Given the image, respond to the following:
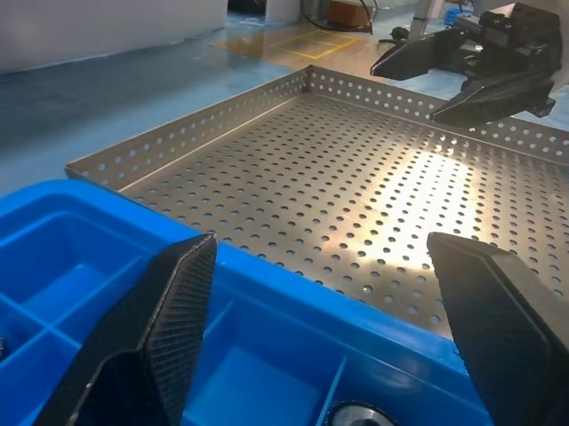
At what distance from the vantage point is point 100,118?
1.298 feet

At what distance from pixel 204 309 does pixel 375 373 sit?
87 mm

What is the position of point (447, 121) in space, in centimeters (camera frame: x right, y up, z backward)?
(9.9, 5.9, -21.3)

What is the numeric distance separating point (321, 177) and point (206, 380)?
0.722 feet

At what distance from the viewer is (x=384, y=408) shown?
0.150 metres

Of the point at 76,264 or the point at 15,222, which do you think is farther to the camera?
the point at 76,264

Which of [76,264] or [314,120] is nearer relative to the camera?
[76,264]

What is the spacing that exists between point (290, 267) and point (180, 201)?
4.48 inches

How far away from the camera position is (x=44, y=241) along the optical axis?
0.177 metres

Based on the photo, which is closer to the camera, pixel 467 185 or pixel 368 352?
pixel 368 352

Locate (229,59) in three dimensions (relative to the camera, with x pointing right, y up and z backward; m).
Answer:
(-0.108, 0.296, -0.650)

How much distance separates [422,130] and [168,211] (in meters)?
0.355

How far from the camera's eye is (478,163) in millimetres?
399

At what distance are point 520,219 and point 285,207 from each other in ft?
0.698

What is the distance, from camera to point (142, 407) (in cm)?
6.2

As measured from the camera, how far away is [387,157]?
388 millimetres

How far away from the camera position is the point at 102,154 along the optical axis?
0.272 m

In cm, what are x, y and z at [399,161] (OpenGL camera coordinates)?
(12.4, 6.0, -38.3)

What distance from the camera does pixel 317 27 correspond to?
1003mm

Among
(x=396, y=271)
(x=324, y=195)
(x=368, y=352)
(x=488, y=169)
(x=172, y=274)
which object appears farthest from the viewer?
(x=488, y=169)

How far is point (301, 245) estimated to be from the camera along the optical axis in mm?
254

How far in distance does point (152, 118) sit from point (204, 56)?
29.8cm

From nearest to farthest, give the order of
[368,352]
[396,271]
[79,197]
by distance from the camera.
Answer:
1. [368,352]
2. [79,197]
3. [396,271]
